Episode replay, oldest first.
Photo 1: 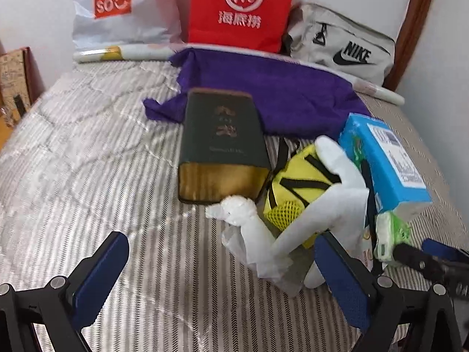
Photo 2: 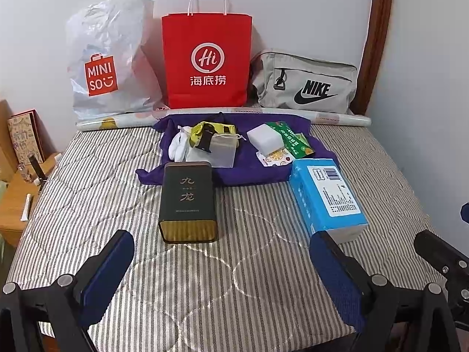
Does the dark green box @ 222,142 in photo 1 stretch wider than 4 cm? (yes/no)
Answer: Yes.
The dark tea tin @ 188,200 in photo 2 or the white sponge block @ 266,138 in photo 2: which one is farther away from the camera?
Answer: The white sponge block.
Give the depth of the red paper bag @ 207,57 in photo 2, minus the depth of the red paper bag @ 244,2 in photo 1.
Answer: 13.4 cm.
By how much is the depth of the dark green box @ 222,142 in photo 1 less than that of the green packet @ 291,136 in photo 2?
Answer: 29.0 cm.
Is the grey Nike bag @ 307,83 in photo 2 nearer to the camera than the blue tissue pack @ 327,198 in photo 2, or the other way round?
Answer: The blue tissue pack.
